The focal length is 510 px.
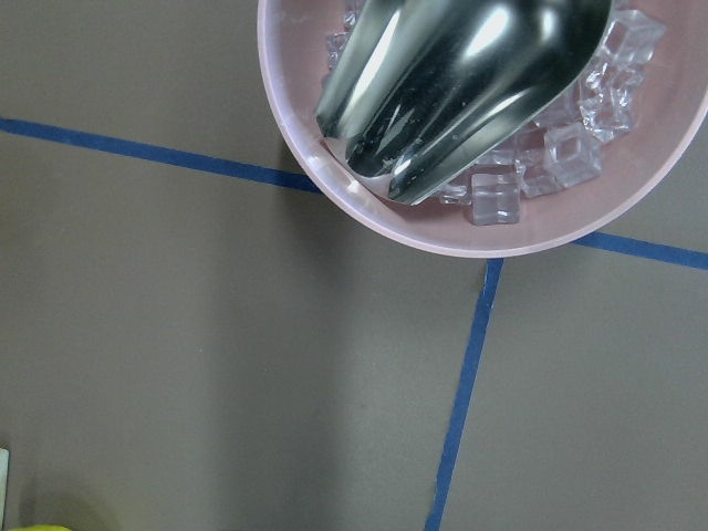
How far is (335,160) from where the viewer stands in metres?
0.260

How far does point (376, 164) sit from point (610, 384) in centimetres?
21.1

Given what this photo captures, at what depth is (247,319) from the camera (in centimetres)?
34.6

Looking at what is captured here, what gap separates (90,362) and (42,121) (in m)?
0.167

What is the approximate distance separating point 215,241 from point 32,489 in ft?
0.769

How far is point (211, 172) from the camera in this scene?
335 millimetres

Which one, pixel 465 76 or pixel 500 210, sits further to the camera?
pixel 500 210

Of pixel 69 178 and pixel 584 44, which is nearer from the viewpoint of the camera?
pixel 584 44

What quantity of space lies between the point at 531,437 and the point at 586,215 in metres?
0.170

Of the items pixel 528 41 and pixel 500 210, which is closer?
pixel 528 41

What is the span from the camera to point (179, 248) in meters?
0.344

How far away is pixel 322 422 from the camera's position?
35.0 centimetres

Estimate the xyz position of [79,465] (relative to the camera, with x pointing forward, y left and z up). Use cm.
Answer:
(36.9, 20.0, -14.6)

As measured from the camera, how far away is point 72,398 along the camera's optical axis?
0.364 metres

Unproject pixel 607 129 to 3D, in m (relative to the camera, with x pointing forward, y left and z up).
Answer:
(0.264, -0.131, 0.069)

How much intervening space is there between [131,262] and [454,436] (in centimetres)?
24.8

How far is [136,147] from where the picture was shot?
1.108 feet

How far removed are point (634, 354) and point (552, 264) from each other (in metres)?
0.078

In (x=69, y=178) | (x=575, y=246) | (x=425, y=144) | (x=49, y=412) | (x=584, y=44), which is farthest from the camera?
(x=49, y=412)

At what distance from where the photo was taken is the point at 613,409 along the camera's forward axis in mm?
332

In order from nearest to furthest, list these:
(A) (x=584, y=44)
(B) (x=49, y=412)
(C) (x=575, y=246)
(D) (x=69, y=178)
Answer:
(A) (x=584, y=44) < (C) (x=575, y=246) < (D) (x=69, y=178) < (B) (x=49, y=412)

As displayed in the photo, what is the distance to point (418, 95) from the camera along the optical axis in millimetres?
249

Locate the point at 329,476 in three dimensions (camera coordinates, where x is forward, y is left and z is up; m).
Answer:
(0.354, 0.018, -0.147)
